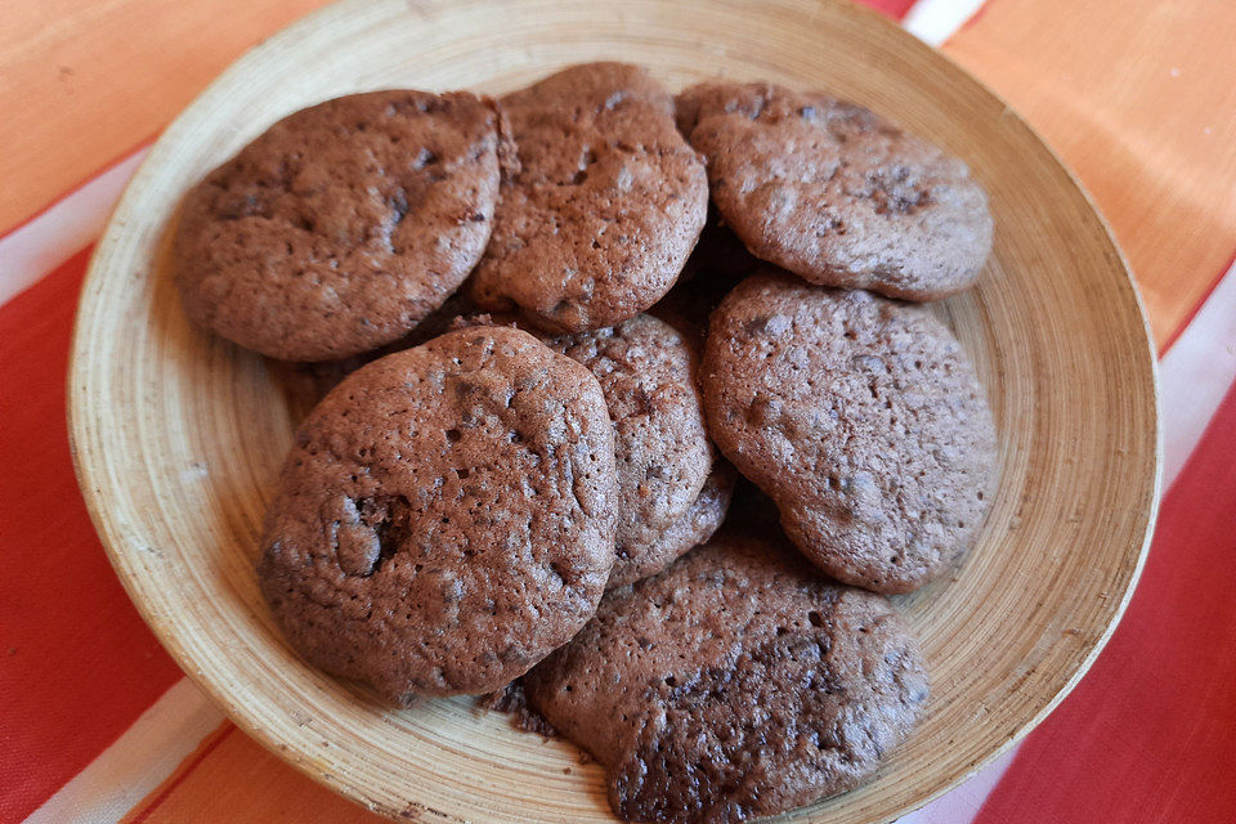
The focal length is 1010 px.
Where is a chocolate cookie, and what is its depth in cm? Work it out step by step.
Pixel: (446, 515)
Edges: (317, 664), (574, 363)
Span in pixels = sqrt((574 - 317)^2 + (664 - 363)^2) = 396 px
Real span ≈ 7.3 cm
Depth = focal length * real span / span in pixels = 1010 * 7.3 / 396 = 18.6 cm
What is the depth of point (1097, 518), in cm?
20.6
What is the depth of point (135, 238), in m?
0.213
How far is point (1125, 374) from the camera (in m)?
0.215
